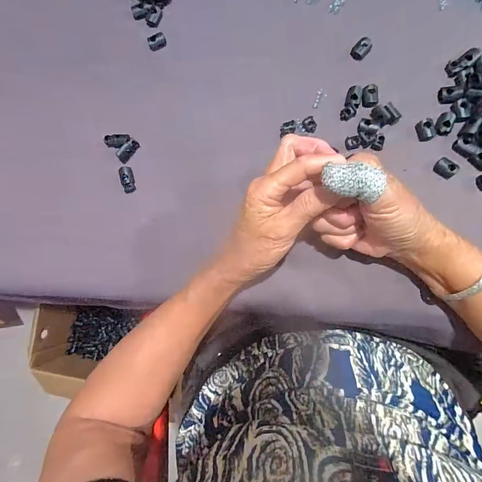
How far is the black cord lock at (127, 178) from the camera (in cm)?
35.1
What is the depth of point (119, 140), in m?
0.349
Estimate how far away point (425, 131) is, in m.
0.314
